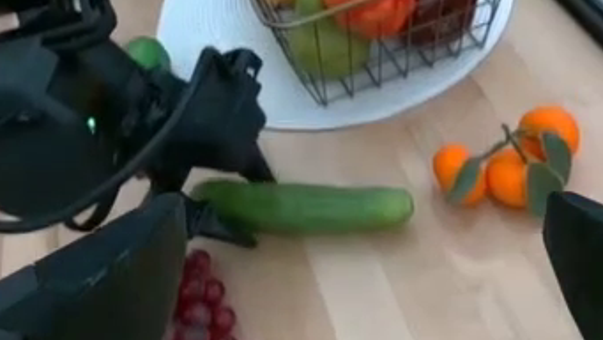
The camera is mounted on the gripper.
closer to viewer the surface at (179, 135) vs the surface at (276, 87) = The surface at (179, 135).
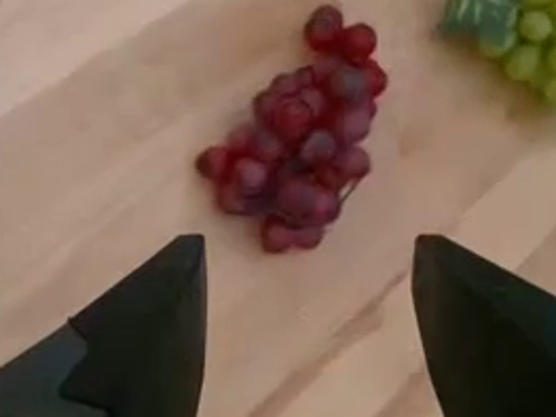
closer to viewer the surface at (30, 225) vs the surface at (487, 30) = The surface at (30, 225).
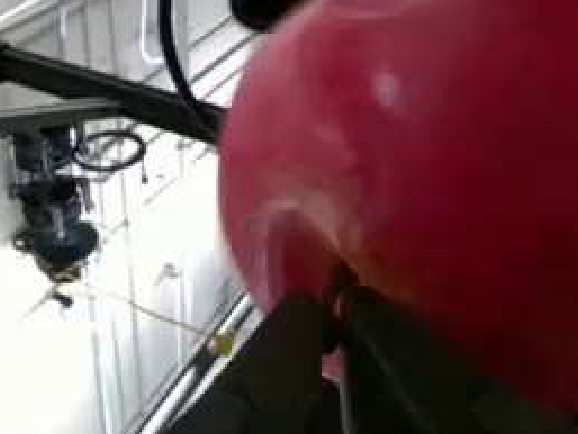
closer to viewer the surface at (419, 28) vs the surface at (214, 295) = The surface at (419, 28).
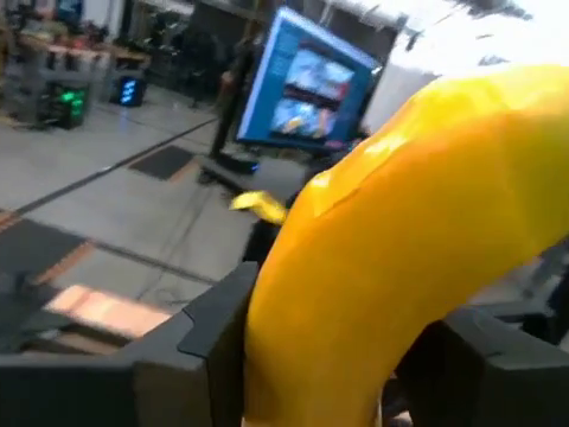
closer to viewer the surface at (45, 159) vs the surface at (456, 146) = The surface at (456, 146).
